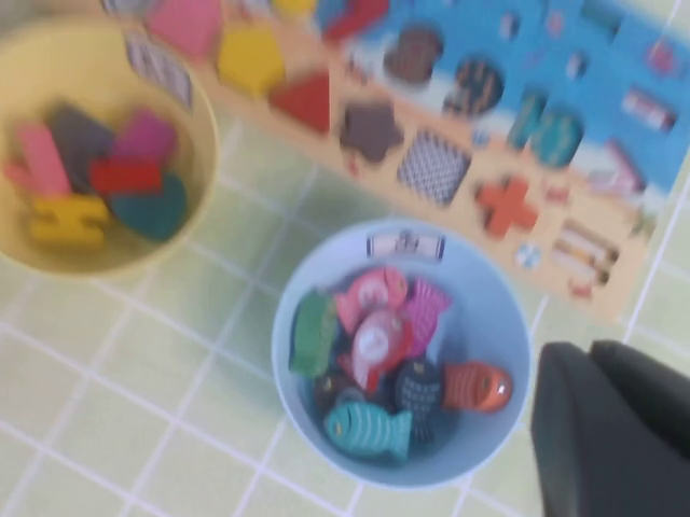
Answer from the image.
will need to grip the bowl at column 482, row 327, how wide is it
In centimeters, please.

11.9 centimetres

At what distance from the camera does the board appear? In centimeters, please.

37.3 centimetres

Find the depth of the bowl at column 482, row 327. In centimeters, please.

32.9 centimetres

